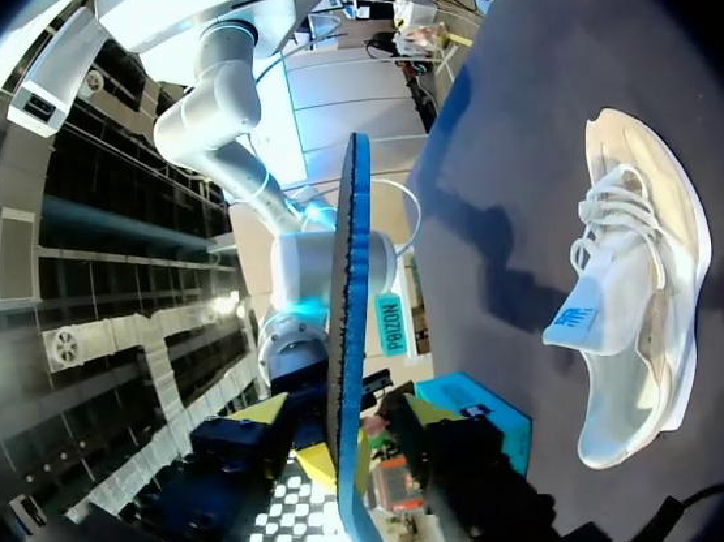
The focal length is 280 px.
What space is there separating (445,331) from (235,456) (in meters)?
0.823

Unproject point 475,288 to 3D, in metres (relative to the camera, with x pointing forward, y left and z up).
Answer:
(0.571, -0.250, -0.035)

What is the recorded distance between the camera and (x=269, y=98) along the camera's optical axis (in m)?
1.545

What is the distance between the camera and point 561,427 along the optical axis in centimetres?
27.8

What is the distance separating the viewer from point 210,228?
235.05 inches

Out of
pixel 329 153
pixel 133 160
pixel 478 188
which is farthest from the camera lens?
pixel 133 160

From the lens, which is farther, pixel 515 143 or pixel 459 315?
pixel 459 315

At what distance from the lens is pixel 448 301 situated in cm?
75.9

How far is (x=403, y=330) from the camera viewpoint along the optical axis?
1.801 metres

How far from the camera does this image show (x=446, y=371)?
844mm

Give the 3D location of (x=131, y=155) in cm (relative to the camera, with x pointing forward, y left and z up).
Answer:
(341.7, 418.8, 227.0)

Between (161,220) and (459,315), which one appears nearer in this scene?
(459,315)

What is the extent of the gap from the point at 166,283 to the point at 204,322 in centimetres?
128.7

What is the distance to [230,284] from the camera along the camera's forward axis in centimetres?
647.4

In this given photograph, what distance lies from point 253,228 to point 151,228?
3.254 m

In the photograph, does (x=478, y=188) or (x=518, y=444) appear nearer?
(x=518, y=444)

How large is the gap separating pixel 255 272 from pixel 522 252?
2162mm

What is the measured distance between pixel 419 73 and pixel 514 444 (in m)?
2.748

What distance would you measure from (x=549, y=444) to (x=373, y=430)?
177.1 cm

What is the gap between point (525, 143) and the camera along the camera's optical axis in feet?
1.007

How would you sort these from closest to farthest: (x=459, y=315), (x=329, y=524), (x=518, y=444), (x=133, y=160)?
(x=518, y=444) → (x=459, y=315) → (x=133, y=160) → (x=329, y=524)

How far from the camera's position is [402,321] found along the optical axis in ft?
5.918

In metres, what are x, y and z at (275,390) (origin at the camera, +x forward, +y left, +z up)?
(0.210, 0.073, -0.101)
